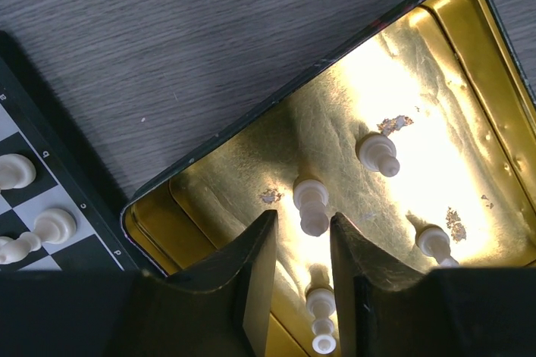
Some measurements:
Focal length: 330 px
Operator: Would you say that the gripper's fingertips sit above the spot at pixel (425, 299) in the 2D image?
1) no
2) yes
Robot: 2
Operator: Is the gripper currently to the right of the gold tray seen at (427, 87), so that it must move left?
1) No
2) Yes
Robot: 1
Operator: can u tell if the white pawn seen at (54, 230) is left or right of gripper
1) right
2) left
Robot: 2
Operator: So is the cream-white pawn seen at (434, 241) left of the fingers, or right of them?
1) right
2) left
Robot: 1
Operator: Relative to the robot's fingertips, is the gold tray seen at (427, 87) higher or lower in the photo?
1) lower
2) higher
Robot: 2
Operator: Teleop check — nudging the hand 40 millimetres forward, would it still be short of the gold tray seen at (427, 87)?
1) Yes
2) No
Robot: 1
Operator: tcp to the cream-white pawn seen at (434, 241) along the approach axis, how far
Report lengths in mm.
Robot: 11 millimetres
